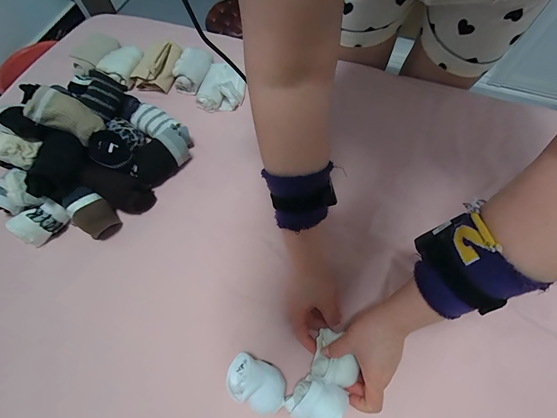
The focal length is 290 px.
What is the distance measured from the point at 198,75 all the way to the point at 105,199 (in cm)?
31.2

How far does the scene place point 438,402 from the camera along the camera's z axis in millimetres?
391

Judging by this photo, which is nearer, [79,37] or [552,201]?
[552,201]

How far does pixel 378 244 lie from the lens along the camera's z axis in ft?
1.586

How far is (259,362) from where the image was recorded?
0.389 meters

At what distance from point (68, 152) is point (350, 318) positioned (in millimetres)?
526

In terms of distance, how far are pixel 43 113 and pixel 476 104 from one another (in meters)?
0.782

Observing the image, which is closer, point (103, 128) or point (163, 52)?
point (103, 128)

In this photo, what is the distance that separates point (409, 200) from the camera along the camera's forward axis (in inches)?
20.38

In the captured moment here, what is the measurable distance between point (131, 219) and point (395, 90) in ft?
1.867

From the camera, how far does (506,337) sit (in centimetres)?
41.6

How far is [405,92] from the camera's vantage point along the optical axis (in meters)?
0.608

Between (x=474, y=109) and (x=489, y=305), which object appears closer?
(x=489, y=305)

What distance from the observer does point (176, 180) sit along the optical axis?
54.6 centimetres

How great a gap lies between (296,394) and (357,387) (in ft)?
0.277

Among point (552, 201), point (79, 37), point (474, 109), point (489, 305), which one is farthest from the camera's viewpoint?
point (79, 37)

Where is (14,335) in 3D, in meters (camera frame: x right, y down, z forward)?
(-0.419, 0.200, 0.464)

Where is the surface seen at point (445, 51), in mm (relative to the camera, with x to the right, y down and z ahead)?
(331, -311, 580)

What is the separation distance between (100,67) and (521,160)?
829 mm

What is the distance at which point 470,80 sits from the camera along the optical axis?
62.2 cm

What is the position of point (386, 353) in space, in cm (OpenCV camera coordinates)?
(12.3, 16.5, 33.5)

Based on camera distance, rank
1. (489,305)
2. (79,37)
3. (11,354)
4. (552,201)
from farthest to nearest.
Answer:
(79,37), (11,354), (489,305), (552,201)

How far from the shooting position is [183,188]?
0.549 meters
